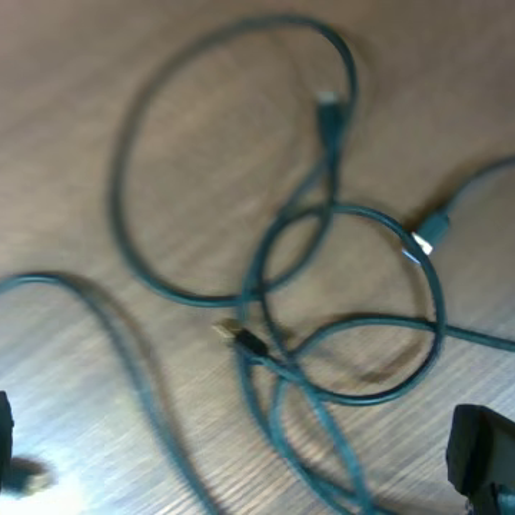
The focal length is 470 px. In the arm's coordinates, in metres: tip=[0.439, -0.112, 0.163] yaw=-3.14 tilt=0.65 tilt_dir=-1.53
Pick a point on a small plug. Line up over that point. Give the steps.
Small plug: at (428, 235)
Spot straight below the gripper: (247, 384)
Gap right in the picture ≈ 0.104 m
Gap up in the picture ≈ 0.084 m
Picture right, in the arm's axes = (cos(yaw), sin(yaw)) = (cos(-3.14), sin(-3.14)) = (-1.000, -0.002)
Picture up, in the arm's axes = (-sin(yaw), cos(yaw)) = (0.002, -1.000)
Move = gap right · picture right + gap up · picture up = 0.104 · (-1.000, -0.002) + 0.084 · (0.002, -1.000) = (-0.104, -0.084) m
New position = tip + move = (0.439, -0.112) + (-0.104, -0.084) = (0.335, -0.196) m
Length of the move = √((-0.104)² + (-0.084)²) = 0.134 m
Lined up already (within 0.02 m)? 0.134 ≥ 0.02, so no
